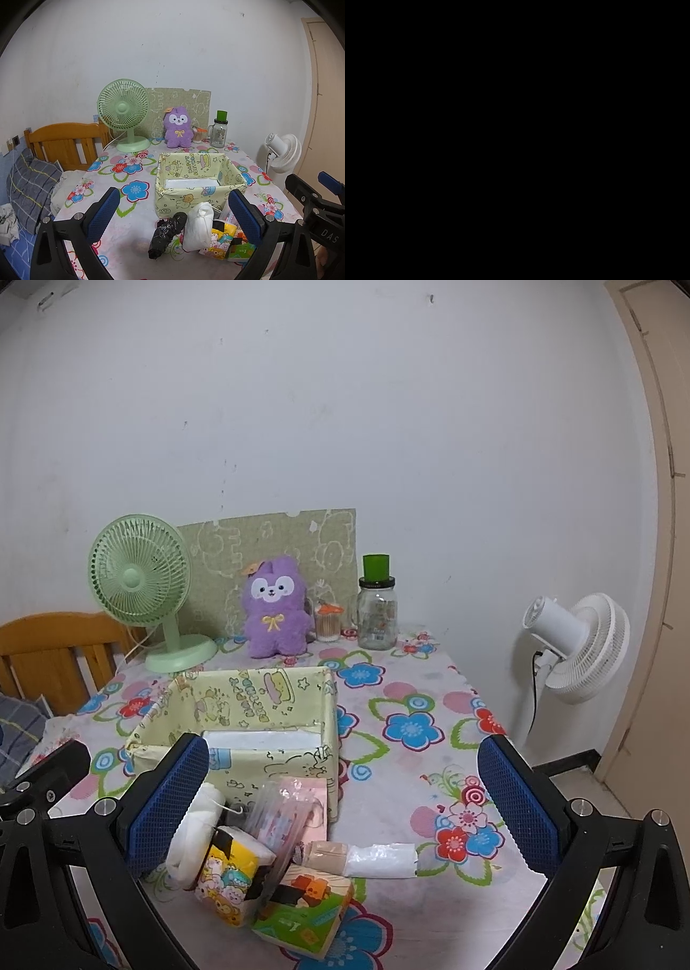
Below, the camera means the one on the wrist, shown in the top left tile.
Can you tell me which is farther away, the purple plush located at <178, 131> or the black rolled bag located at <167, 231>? purple plush
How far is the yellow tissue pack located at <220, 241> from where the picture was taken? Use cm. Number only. 18.5
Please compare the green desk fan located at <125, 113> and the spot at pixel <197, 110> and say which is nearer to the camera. green desk fan located at <125, 113>
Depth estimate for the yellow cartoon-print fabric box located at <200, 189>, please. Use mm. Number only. 241
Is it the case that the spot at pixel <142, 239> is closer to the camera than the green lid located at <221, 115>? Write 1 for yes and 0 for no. 1
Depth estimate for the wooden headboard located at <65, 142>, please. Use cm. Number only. 68.7
